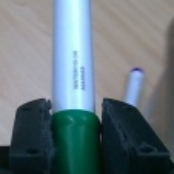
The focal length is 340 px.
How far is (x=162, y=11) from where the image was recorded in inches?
19.19

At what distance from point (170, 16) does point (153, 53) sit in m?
0.09

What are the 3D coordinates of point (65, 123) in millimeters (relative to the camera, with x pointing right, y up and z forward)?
(-7, -11, 103)

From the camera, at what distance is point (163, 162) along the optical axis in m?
0.08

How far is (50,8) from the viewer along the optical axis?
1.427 ft

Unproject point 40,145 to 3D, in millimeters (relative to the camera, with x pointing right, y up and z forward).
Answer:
(-11, -14, 77)

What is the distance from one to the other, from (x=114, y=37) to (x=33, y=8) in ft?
0.36

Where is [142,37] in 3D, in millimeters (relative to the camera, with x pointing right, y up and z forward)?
(69, 62, 441)

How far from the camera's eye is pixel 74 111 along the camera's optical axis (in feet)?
0.35

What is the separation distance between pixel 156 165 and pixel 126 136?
0.036ft

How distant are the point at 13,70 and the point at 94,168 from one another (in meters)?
0.28

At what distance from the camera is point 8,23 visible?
0.40 meters

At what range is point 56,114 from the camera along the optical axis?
109mm

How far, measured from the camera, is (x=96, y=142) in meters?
0.10

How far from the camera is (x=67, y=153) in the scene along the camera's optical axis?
0.10 meters

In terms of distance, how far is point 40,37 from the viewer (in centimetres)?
39.8
